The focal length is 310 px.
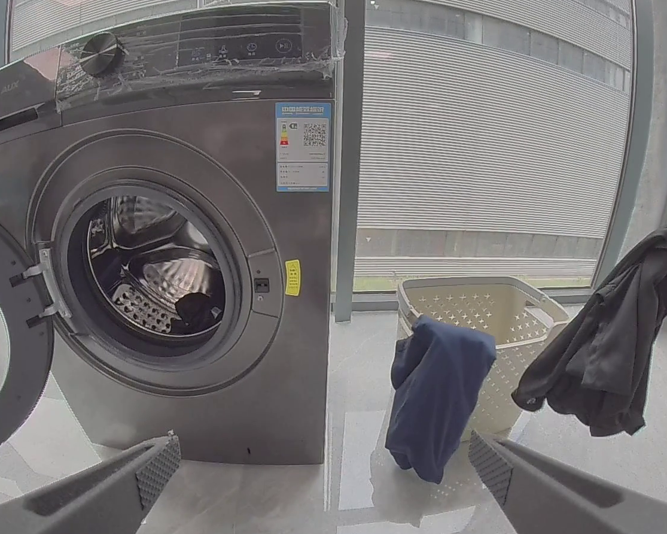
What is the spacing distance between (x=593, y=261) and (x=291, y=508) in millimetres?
1868

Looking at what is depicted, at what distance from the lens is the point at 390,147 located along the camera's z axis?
111.3 cm

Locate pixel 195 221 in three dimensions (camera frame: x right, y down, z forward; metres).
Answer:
(-0.183, -0.063, 0.391)

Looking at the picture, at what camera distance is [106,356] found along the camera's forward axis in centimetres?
47.7

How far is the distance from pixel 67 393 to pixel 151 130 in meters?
0.592

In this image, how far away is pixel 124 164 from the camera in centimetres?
36.0

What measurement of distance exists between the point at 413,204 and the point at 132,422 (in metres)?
1.158

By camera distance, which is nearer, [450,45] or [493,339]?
[493,339]

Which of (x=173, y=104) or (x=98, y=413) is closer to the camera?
(x=173, y=104)

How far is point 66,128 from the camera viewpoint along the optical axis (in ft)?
1.048

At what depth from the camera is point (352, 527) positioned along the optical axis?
49.0cm

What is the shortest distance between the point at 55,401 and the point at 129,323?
1.822ft

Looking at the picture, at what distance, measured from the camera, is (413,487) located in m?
0.575

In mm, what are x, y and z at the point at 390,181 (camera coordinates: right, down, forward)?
(218, -329, 1165)

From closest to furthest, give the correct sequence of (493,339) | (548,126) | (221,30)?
(221,30) → (493,339) → (548,126)

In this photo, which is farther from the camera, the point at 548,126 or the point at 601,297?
the point at 548,126

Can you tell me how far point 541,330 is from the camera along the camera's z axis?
2.246 feet

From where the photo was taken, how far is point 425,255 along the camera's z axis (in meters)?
1.312

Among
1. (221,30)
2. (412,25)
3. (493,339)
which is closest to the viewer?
(221,30)

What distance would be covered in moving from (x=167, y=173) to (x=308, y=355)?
1.125 ft

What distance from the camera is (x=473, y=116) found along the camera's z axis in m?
1.088

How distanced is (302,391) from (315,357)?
79 millimetres

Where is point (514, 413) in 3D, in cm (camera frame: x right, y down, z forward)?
(46.5, 36.7, 67.6)
